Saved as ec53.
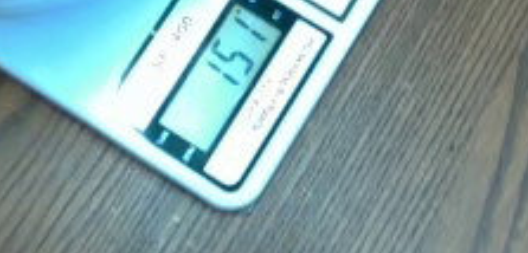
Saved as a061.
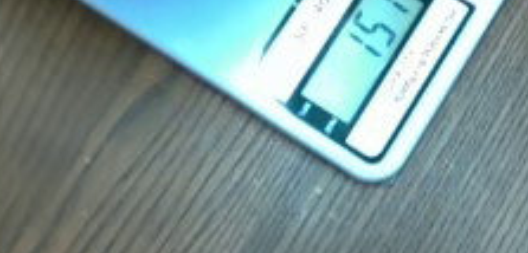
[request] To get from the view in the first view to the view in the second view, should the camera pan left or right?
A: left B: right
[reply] A
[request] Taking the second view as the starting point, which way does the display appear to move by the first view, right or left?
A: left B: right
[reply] A
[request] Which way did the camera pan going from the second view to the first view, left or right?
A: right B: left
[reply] A
